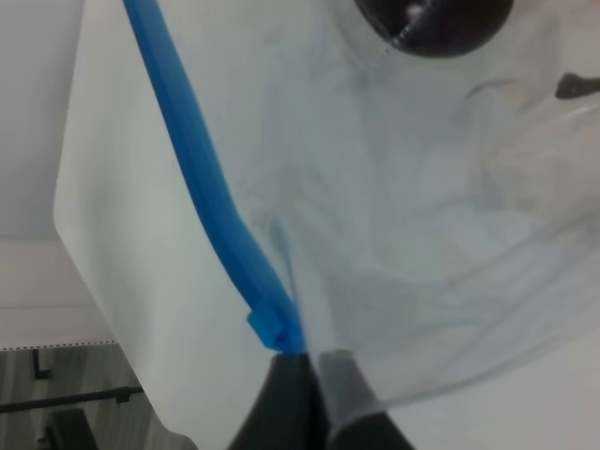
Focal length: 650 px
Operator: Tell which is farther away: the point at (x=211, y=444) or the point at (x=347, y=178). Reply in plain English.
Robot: The point at (x=211, y=444) is deeper.
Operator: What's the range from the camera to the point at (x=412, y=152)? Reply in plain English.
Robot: About 306 mm from the camera.
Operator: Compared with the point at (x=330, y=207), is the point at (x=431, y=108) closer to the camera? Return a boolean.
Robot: True
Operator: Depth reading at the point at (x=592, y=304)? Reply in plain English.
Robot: The depth is 241 mm.
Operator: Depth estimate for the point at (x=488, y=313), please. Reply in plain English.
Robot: Its depth is about 273 mm.
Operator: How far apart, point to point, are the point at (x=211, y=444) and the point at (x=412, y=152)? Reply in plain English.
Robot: It's about 266 mm.
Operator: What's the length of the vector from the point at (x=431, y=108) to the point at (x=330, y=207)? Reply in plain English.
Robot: approx 83 mm
